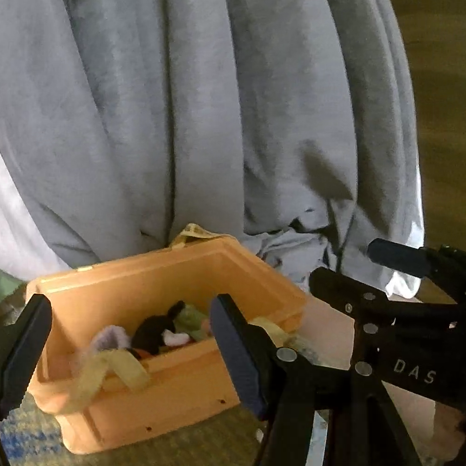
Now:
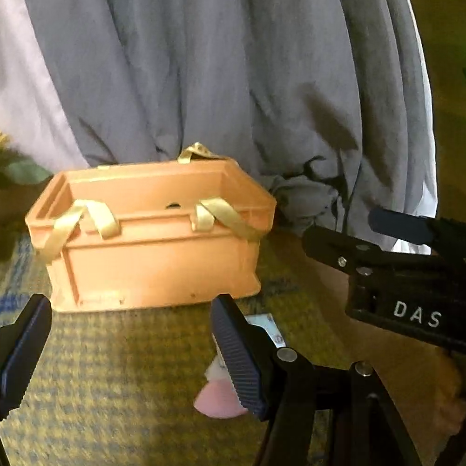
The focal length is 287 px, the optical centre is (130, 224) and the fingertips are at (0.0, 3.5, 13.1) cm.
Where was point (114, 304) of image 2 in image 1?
[140, 433]
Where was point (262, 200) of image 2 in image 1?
[295, 298]
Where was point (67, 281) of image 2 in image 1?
[88, 429]
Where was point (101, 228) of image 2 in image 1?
[132, 385]
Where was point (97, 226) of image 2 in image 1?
[127, 384]
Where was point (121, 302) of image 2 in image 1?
[147, 429]
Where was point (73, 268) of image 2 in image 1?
[92, 415]
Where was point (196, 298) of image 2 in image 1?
[226, 403]
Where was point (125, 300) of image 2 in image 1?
[151, 425]
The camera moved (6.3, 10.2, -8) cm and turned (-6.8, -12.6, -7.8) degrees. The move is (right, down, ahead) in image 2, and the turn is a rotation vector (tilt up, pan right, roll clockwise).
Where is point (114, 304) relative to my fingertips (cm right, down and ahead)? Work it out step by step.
Match in image 1: (140, 433)
Lens distortion: too large to triangulate
Depth: about 36.0 cm
Right of the camera: about -2.1 cm
Down from the camera: about 10.3 cm
Offset = (right, down, depth) - fingertips = (-2.1, 10.3, 36.0) - (0.0, 3.5, 13.1) = (-2.1, 6.8, 22.9) cm
Between the fingers? no
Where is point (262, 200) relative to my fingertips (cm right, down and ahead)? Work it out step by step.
Match in image 1: (295, 298)
Lens distortion: too large to triangulate
Depth: about 31.1 cm
Right of the camera: about 15.4 cm
Down from the camera: about -2.8 cm
Offset = (right, down, depth) - fingertips = (15.4, -2.8, 31.1) - (0.0, 3.5, 13.1) = (15.4, -6.3, 18.0) cm
Between the fingers? no
